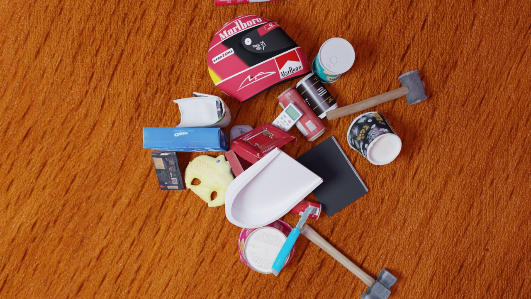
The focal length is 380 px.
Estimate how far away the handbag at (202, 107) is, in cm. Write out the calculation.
Edge pixels: (179, 109), (229, 110)
Actual span ≈ 14.4 cm
Span in the image = sqrt((229 - 179)^2 + (110 - 109)^2) = 50 px
Distance = focal length * actual span / span in the image = 380 * 14.4 / 50 = 109.4 cm
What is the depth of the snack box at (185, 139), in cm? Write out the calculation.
Edge pixels: (143, 139), (227, 139)
Actual span ≈ 23.6 cm
Span in the image = 227 - 143 = 84 px
Distance = focal length * actual span / span in the image = 380 * 23.6 / 84 = 106.8 cm
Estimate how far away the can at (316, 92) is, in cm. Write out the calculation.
Edge pixels: (299, 80), (325, 115)
Actual span ≈ 13.2 cm
Span in the image = sqrt((325 - 299)^2 + (115 - 80)^2) = 44 px
Distance = focal length * actual span / span in the image = 380 * 13.2 / 44 = 114.0 cm
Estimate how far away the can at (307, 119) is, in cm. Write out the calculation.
Edge pixels: (283, 91), (319, 136)
Actual span ≈ 17.4 cm
Span in the image = sqrt((319 - 283)^2 + (136 - 91)^2) = 58 px
Distance = focal length * actual span / span in the image = 380 * 17.4 / 58 = 114.0 cm
